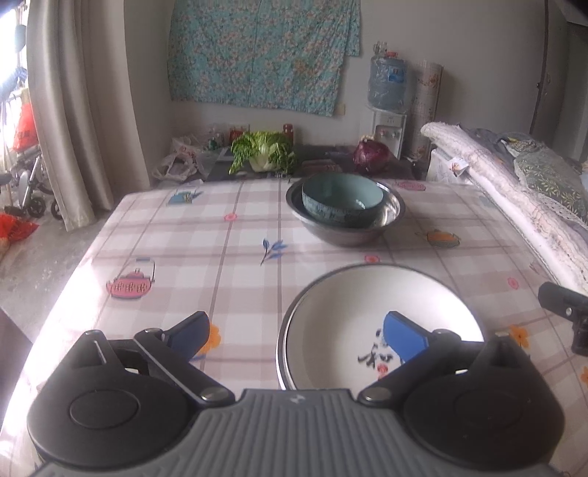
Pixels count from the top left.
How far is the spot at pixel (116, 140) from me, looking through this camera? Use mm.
1325 millimeters
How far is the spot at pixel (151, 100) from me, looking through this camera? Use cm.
143.6 centimeters
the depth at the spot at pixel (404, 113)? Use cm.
167.7 centimeters
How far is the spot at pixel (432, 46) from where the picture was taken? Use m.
1.445 meters
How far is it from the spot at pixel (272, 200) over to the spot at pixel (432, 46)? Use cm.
205.6 centimeters
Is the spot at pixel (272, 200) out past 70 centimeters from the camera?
no
